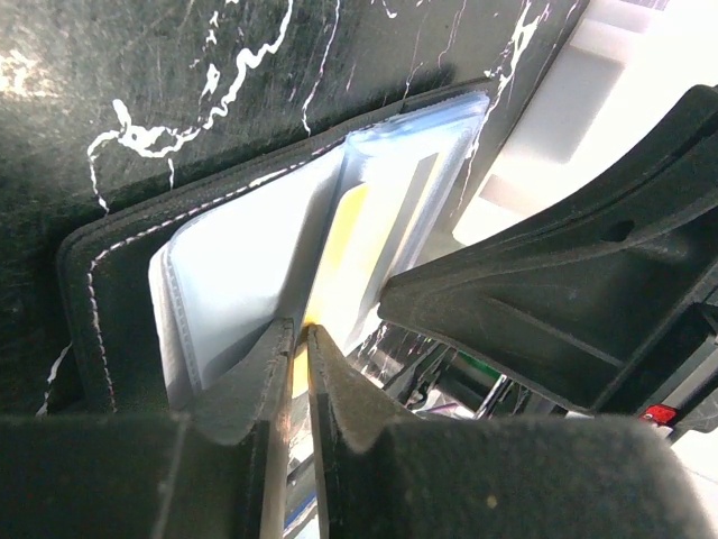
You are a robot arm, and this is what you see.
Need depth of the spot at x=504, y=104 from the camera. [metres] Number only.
0.239
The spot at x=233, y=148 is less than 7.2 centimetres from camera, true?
No
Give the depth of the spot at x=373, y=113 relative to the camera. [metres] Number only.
0.131
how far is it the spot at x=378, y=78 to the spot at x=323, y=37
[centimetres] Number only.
2.9
